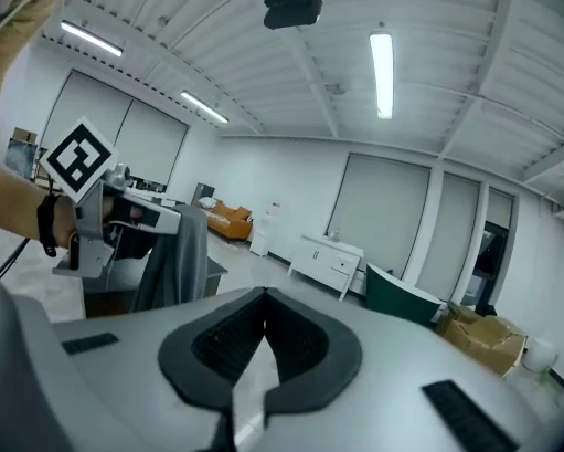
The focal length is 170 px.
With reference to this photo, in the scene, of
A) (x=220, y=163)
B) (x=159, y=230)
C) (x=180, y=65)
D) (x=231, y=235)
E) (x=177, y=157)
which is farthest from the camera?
(x=220, y=163)

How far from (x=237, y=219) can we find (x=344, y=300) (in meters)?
2.651

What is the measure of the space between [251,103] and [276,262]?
10.595 ft

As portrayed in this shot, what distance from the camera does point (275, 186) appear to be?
3.697 metres

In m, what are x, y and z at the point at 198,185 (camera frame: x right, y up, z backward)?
(-2.454, 1.172, -4.416)

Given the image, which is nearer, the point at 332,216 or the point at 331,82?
the point at 331,82

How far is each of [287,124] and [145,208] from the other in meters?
3.805

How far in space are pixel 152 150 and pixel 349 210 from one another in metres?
5.019

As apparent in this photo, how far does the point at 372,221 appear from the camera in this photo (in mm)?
2843

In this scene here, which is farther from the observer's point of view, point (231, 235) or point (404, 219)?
point (231, 235)

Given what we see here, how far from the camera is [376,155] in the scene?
2.763 metres

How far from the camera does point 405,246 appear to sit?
257.5 centimetres

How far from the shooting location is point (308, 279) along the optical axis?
9.793ft

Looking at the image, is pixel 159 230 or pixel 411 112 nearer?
pixel 159 230

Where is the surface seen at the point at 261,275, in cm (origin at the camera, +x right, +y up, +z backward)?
(-31.2, -76.1, -250.1)

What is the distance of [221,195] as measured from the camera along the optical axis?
4510mm

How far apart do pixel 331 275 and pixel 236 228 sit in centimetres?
214.6

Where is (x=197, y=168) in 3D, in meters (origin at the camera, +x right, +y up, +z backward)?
(-2.586, 1.726, -4.497)

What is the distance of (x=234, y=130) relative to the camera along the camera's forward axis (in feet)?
13.775

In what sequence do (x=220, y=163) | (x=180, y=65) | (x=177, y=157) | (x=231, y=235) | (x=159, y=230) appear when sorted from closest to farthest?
(x=159, y=230) → (x=180, y=65) → (x=231, y=235) → (x=177, y=157) → (x=220, y=163)

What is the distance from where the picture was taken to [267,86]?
212.9 cm

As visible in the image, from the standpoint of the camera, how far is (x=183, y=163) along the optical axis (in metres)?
4.144

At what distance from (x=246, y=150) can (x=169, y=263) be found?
14.988 feet
